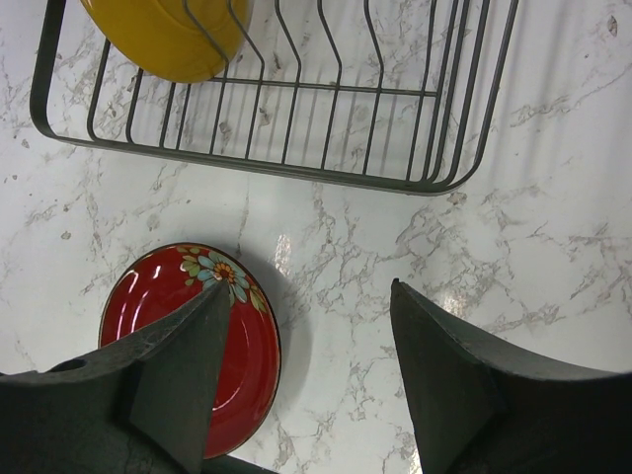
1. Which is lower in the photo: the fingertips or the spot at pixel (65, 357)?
The spot at pixel (65, 357) is lower in the photo.
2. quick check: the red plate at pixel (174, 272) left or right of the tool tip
Confirmed: left.
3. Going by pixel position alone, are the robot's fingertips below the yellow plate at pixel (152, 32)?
Yes.
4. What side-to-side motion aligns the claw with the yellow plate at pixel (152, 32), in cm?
Probably 10.2 cm left.
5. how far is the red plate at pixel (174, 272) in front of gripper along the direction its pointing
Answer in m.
About 0.095 m.
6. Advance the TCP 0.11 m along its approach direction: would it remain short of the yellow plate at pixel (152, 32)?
Yes.
